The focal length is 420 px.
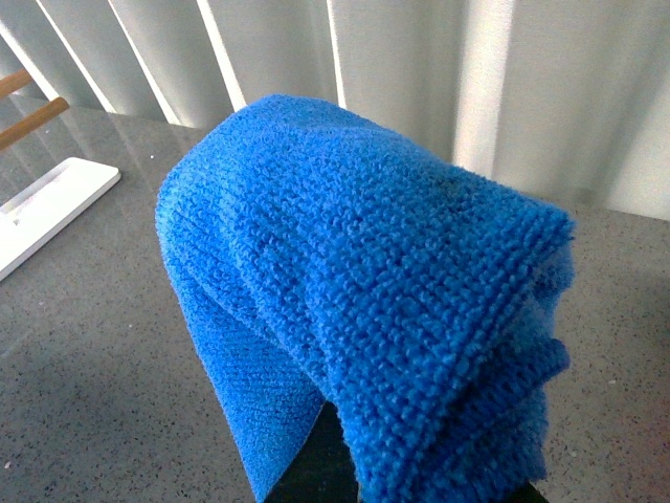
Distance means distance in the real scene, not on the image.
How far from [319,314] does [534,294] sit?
3.3 centimetres

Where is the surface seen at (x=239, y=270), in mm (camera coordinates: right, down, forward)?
(-18, 3, 79)

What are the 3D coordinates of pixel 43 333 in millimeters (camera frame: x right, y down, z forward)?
(-289, 76, 409)

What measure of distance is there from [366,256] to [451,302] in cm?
1.4

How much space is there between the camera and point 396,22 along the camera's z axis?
1.293 feet

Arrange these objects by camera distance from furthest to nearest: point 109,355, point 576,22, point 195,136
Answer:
1. point 195,136
2. point 109,355
3. point 576,22

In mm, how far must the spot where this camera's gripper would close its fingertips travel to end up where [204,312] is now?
41

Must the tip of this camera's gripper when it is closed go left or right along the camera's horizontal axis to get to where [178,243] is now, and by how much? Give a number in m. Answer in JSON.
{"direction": "left", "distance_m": 0.042}

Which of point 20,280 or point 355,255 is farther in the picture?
point 20,280

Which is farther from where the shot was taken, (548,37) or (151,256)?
(151,256)

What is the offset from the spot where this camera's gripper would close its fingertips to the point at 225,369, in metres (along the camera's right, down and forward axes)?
(-0.037, 0.007, 0.009)

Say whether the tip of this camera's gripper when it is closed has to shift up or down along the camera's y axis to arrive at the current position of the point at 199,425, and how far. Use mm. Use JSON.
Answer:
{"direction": "down", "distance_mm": 108}

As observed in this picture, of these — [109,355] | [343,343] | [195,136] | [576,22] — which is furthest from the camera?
[195,136]

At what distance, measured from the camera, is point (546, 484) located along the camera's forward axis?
262 millimetres

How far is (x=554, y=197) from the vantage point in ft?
1.50

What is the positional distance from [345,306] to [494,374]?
2.4cm

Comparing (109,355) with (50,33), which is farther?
(50,33)

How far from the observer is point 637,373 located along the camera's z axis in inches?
11.86

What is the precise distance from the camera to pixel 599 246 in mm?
389

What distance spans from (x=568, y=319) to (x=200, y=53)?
53.8 centimetres

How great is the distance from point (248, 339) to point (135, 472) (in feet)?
0.89

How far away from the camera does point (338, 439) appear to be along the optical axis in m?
0.06

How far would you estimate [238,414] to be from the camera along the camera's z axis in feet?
0.38

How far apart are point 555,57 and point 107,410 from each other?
1.551 ft

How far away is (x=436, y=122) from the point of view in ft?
1.55

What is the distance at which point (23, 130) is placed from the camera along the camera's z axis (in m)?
0.51

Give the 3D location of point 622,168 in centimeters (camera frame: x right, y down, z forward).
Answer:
(28.1, -8.7, 40.4)
